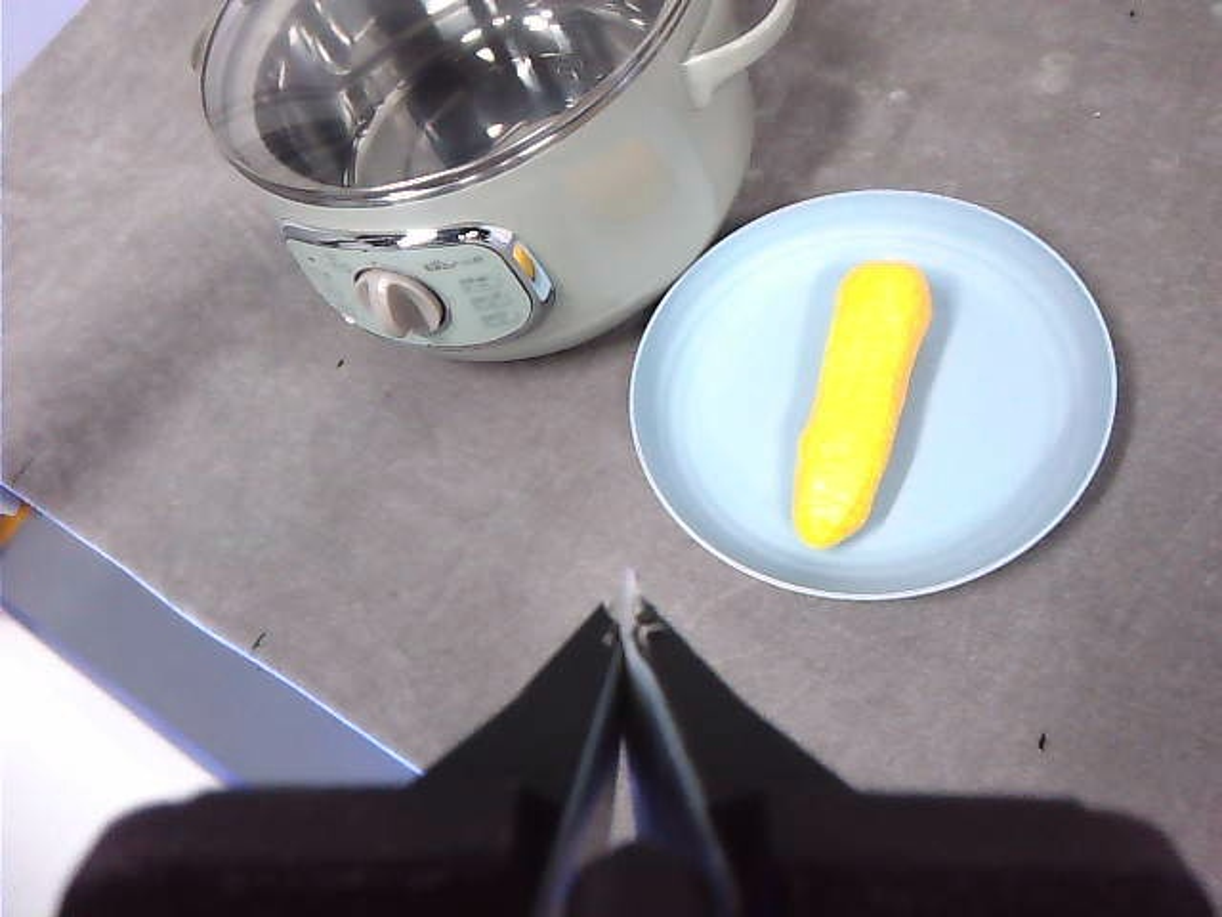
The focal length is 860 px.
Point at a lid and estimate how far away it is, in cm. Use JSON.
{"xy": [337, 100], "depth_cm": 42.7}
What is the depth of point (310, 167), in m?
0.390
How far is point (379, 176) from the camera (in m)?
0.431
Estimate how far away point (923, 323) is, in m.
0.366
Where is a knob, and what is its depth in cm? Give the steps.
Position in the image: (405, 306)
Endpoints: (359, 296), (445, 317)
Size in pixels = sqrt((445 - 359)^2 + (317 - 296)^2) = 89 px
True size: about 3.5 cm
Distance from the camera = focal length * true size / size in pixels = 860 * 3.5 / 89 = 33.8 cm
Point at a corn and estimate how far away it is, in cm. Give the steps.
Position in the image: (884, 310)
Endpoints: (821, 547), (895, 262)
Size in pixels = sqrt((895 - 821)^2 + (547 - 262)^2) = 294 px
True size: about 12.8 cm
Distance from the camera = focal length * true size / size in pixels = 860 * 12.8 / 294 = 37.4 cm
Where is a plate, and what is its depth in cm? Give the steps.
Position in the image: (1012, 396)
Endpoints: (631, 395), (1116, 395)
Size in pixels = 1116 - 631 = 485 px
True size: about 19.8 cm
Distance from the camera = focal length * true size / size in pixels = 860 * 19.8 / 485 = 35.1 cm
